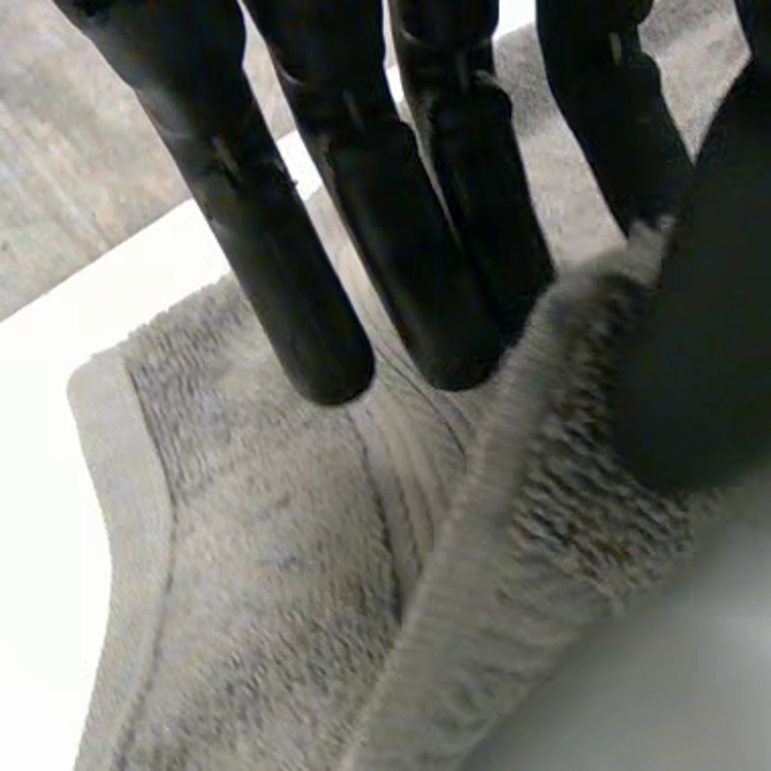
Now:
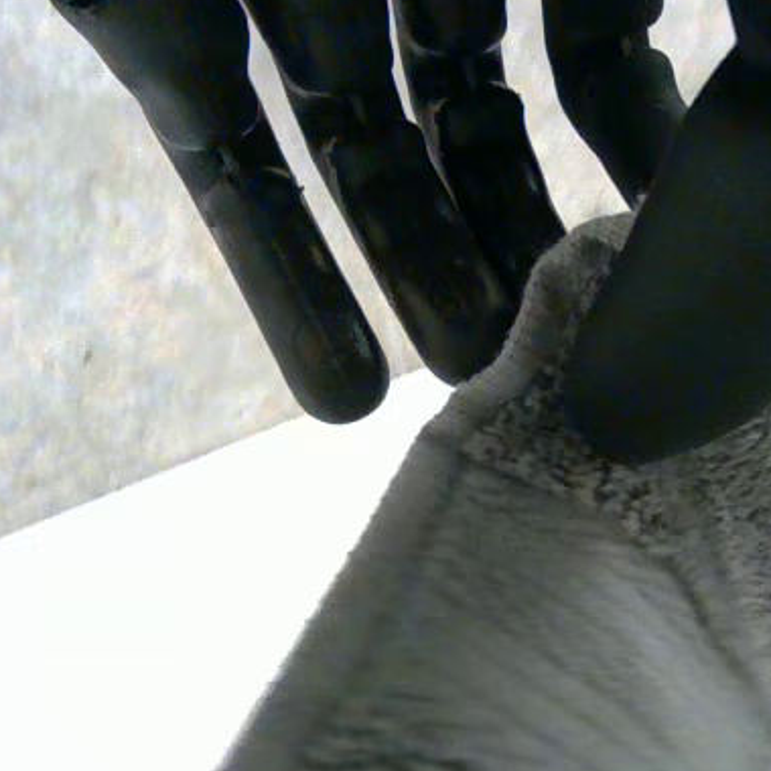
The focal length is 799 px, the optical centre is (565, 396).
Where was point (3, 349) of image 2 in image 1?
out of view
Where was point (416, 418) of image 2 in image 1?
[118, 289]
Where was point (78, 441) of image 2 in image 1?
out of view
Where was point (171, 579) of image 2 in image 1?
out of view
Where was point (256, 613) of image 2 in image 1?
out of view
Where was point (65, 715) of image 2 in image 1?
out of view
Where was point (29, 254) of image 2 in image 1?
out of view
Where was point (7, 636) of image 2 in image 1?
out of view
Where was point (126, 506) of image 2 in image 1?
out of view
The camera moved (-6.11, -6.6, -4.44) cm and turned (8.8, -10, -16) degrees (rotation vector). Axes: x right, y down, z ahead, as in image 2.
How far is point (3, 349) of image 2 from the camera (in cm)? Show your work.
Match in image 1: out of view, so can't triangulate
Depth by eye ≈ 52.8 cm
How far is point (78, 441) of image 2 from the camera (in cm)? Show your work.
Match in image 1: out of view, so can't triangulate
Depth by eye ≈ 56.1 cm
